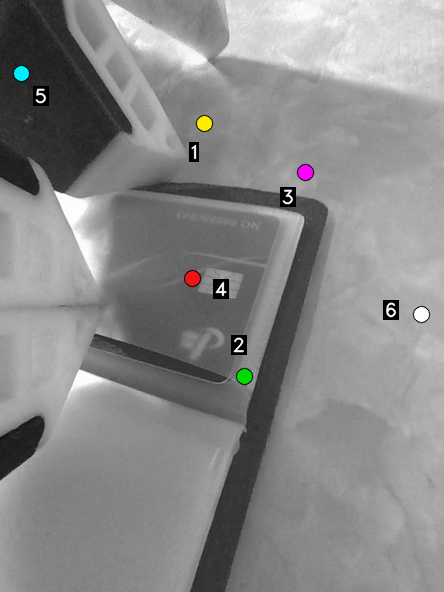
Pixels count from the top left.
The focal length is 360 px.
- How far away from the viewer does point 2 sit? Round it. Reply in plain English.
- It's roughly 3 inches from the lens.
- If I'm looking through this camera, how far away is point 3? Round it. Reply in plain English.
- 5 inches or so.
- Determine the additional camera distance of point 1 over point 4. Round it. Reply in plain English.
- Something like 2 inches.
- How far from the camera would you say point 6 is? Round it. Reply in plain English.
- Roughly 4 inches.
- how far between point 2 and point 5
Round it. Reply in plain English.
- About 3 inches apart.
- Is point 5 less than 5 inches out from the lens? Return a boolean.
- true
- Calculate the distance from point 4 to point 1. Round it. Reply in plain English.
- About 4 inches apart.
